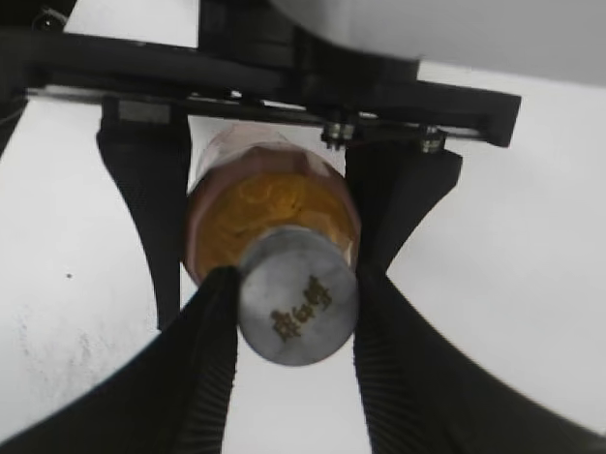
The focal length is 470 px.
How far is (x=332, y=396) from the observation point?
1.199ft

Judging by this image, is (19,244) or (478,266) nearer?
(19,244)

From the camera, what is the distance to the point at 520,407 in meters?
0.067

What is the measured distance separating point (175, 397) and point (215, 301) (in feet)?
0.102

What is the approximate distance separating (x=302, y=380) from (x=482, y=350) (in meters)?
0.147

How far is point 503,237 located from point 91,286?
0.967 feet

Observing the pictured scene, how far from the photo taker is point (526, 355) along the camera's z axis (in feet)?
1.295

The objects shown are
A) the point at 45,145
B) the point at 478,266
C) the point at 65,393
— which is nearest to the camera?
the point at 45,145

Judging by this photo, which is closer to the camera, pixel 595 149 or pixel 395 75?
pixel 395 75

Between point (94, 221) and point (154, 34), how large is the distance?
120mm

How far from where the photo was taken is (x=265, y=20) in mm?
103

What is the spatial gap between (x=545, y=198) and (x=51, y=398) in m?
0.377

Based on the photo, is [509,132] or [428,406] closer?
[428,406]

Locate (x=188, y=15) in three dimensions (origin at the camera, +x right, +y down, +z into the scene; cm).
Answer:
(-6.9, -12.7, 28.2)

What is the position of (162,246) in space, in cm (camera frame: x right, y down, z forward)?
(-3.9, 0.5, 13.3)

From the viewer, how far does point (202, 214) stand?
131 mm

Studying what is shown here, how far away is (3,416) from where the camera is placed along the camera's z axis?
31.6 cm

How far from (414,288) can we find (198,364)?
0.968 feet

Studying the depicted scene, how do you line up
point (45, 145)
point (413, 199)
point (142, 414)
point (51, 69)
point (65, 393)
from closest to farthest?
1. point (142, 414)
2. point (51, 69)
3. point (413, 199)
4. point (45, 145)
5. point (65, 393)

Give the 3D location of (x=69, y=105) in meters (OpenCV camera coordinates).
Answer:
(-0.138, -0.071, 0.280)

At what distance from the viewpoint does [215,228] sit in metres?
0.129

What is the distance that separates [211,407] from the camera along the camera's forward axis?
0.094 m

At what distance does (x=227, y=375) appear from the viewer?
0.107 m
